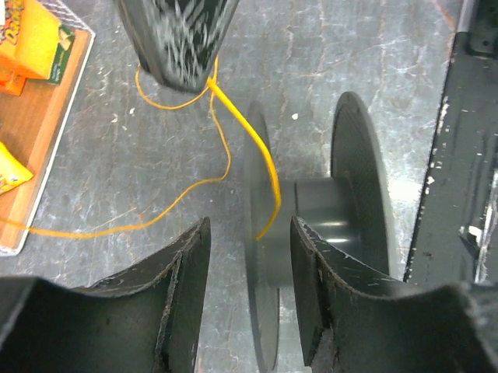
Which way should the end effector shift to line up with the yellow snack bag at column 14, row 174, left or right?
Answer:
left
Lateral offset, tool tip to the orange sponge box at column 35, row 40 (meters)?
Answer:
0.245 left
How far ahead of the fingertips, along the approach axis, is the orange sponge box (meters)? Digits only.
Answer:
0.270
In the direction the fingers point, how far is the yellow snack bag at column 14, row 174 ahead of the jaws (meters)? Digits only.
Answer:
0.165
